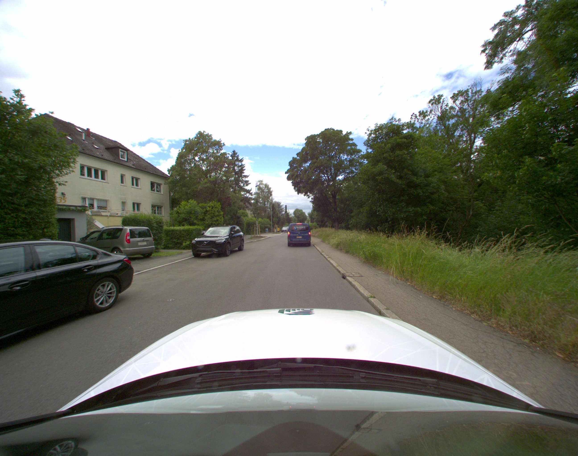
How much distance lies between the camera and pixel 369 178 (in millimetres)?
16559

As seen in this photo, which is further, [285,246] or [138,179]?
[138,179]

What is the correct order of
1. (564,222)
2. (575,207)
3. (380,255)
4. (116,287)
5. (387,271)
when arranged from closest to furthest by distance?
(116,287), (387,271), (380,255), (575,207), (564,222)

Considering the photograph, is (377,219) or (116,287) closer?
(116,287)

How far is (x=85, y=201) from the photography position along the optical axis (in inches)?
780

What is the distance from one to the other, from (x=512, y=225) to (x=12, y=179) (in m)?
25.0

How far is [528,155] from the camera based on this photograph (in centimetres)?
929

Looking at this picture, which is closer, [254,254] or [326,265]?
[326,265]

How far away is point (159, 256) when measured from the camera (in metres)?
11.6

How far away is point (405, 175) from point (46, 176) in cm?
1987

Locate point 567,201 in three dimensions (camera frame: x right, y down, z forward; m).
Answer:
(14.48, -1.30, 11.39)

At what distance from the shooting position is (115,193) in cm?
2256

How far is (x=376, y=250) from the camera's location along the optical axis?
7589mm

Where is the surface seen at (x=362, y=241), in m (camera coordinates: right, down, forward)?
(3.10, 0.67, 9.69)

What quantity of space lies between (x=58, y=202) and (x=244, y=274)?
353 inches

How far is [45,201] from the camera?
8.80 meters

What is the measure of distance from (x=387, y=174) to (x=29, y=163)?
18.0 meters

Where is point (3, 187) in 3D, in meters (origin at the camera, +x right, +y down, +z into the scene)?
(-9.60, -1.29, 7.17)

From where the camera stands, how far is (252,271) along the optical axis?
7.59m

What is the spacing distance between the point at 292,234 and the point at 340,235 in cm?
401

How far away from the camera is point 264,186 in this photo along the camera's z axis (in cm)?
7136

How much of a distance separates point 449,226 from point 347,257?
1841 centimetres

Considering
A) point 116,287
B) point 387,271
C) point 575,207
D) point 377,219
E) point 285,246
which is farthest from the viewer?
point 377,219
